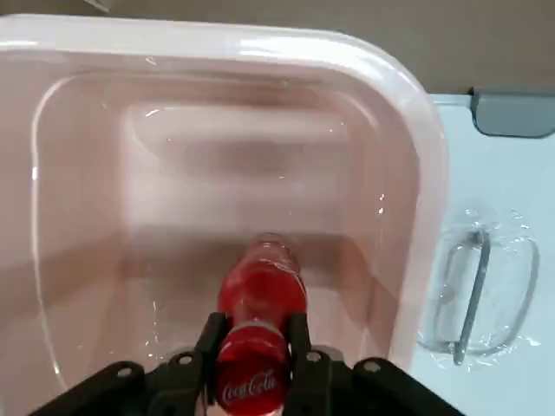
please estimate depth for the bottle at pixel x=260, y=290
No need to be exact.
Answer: 6in
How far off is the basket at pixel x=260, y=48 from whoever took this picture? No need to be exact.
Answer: 5in
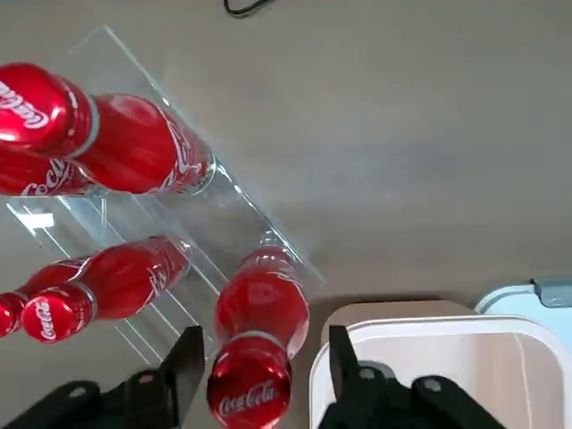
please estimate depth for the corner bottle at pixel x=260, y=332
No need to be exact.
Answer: 5in
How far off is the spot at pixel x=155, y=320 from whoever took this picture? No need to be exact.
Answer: 18in
